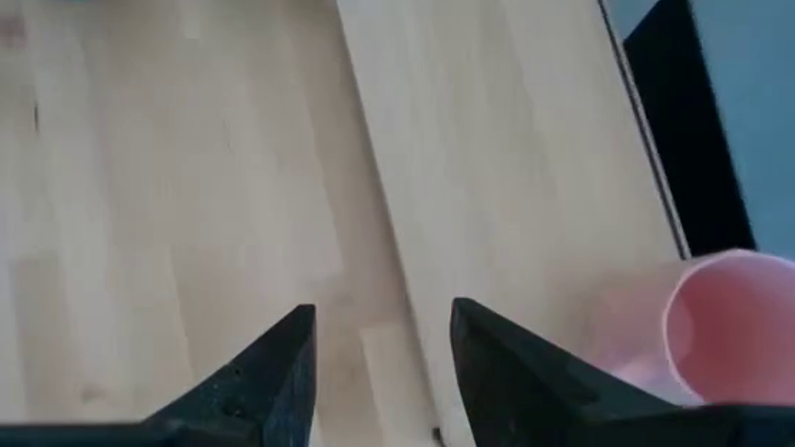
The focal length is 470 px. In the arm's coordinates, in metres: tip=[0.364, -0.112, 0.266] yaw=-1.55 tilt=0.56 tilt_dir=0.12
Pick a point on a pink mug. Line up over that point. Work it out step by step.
Pink mug: at (716, 330)
Going straight down, the gripper lands at: (371, 340)
Offset right in the image ≈ 0.223 m
Offset up in the image ≈ 0.006 m
Image right, in the arm's axes = (cos(yaw), sin(yaw)) = (cos(-1.55), sin(-1.55)) = (0.021, -1.000)
Image up, in the arm's axes = (-sin(yaw), cos(yaw)) = (1.000, 0.021)
Move = offset right * image right + offset up * image up = 0.223 * (0.021, -1.000) + 0.006 * (1.000, 0.021) = (0.011, -0.223) m
Target = tip + move = (0.364, -0.112) + (0.011, -0.223) = (0.375, -0.335) m
Distance to move = sqrt(0.011^2 + (-0.223)^2) = 0.223 m
Already lined up (within 0.02 m)? 0.223 >= 0.02, so no
